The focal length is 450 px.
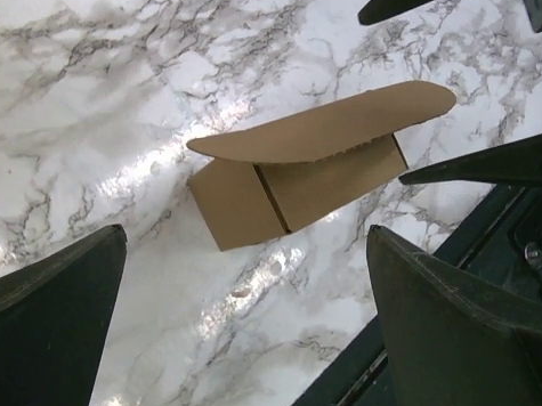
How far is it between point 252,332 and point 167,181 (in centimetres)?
13.0

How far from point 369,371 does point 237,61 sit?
286 millimetres

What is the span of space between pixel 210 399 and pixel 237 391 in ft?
0.068

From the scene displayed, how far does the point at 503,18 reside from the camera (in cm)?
58.1

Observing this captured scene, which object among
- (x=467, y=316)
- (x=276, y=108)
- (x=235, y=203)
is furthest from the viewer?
(x=276, y=108)

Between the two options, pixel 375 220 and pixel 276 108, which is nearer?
pixel 276 108

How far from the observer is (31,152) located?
11.49 inches

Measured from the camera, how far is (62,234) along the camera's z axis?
0.958 ft

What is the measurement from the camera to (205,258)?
0.334 m

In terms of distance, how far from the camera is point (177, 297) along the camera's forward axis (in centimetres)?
31.9

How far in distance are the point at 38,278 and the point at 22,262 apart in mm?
210

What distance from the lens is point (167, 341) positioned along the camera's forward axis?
31.0 cm

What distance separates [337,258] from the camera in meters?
0.387

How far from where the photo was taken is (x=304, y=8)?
1.396ft

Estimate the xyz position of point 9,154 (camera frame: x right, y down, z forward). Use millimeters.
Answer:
(-171, -32, 286)

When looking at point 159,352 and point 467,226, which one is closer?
point 159,352

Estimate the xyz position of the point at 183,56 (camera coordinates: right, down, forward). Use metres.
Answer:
(-0.072, -0.119, 0.356)

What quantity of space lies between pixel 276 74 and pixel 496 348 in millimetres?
355

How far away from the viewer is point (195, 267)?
1.080ft

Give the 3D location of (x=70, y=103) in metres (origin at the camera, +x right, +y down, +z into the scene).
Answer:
(-0.142, -0.071, 0.309)

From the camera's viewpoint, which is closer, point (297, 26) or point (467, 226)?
point (297, 26)

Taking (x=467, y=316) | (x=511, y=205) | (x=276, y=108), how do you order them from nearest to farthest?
1. (x=467, y=316)
2. (x=276, y=108)
3. (x=511, y=205)

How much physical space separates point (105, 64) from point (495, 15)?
1.666 feet
